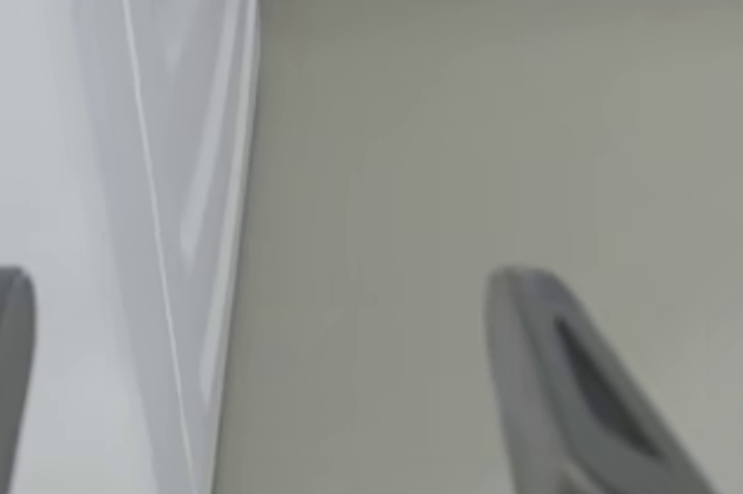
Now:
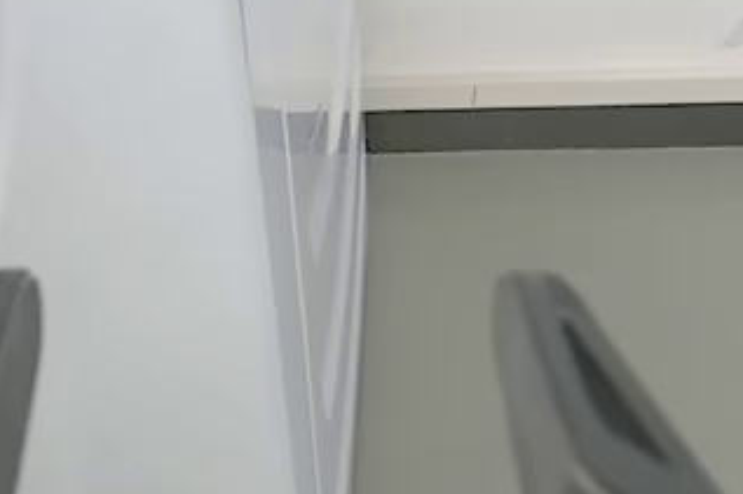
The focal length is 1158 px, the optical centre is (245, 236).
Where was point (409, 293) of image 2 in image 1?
[300, 127]
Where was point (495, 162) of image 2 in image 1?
out of view
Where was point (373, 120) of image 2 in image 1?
out of view
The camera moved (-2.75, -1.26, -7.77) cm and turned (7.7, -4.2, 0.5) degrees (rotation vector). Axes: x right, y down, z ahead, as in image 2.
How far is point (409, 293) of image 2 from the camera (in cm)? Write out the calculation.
Same point in image 1: (300, 127)
Lens distortion: small
With the camera's turn undone = (300, 127) rotated by (-7.7, 4.2, -0.5) degrees = (385, 282)
Parallax in x = 385 - 409 = -24 px
Pixels from centre = 385 - 245 = 140 px
Depth = (focal length * move right - pixels from centre * move ahead) / parallax = (1158 * (-2.75) - 140 * (-7.77)) / (-24) = (-3184.5 - (-1087.8)) / (-24) = -2096.7 / (-24) = 87.4 cm
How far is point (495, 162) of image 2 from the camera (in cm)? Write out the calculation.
Same point in image 1: out of view, so can't triangulate
Depth by eye ≈ 101.8 cm
